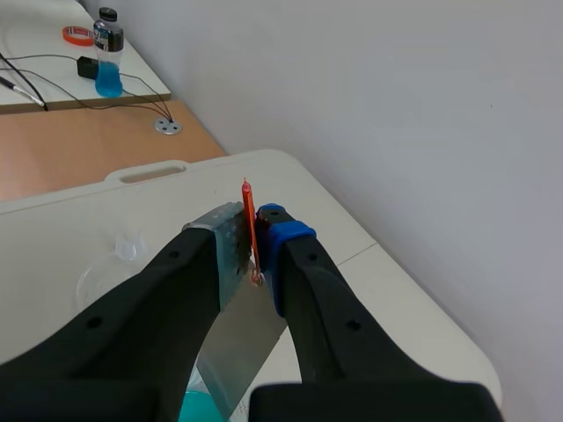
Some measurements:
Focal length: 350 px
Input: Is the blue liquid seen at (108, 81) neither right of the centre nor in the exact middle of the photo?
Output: Yes
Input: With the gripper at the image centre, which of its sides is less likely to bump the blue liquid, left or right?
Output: Right
